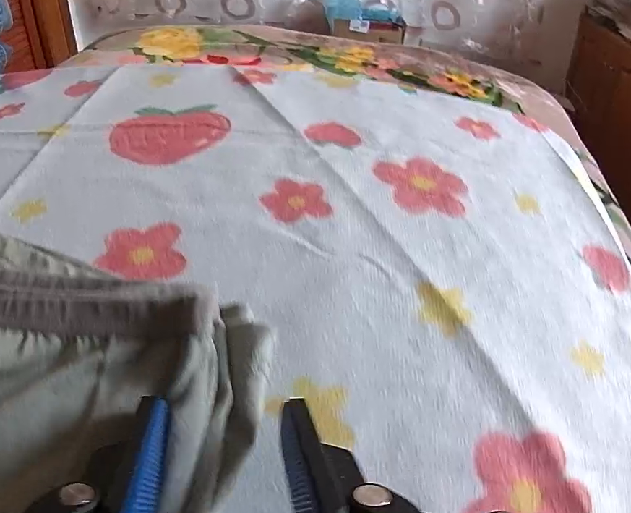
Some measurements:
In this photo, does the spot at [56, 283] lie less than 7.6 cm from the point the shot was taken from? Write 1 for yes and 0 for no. 0
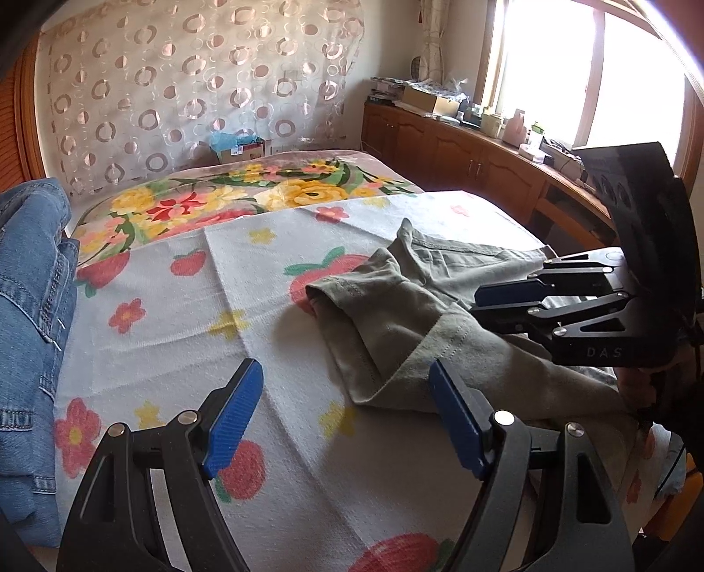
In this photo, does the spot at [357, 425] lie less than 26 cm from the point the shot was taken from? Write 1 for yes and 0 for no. 1
